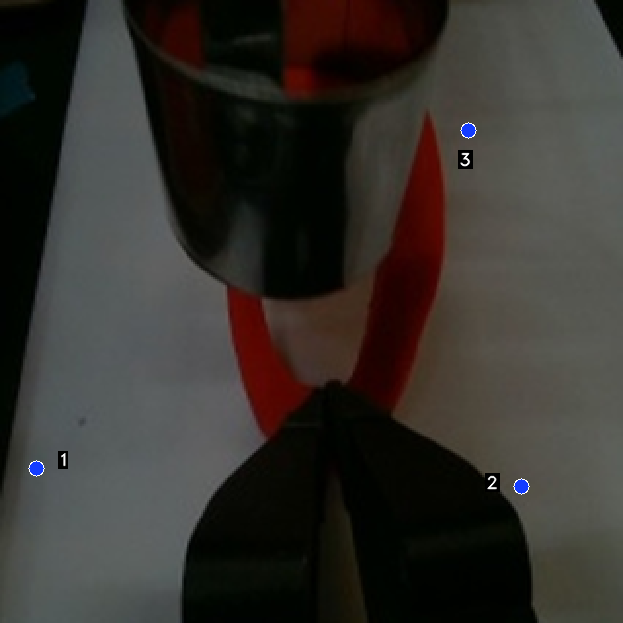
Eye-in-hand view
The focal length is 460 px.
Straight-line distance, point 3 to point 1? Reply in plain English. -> distance from point 3 to point 1 is roughly 189mm
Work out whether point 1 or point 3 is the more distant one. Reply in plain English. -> Of point 1 and point 3, the more remote from the camera is point 3.
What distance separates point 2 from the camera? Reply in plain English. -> In camera coordinates, point 2 has a depth of 140mm.
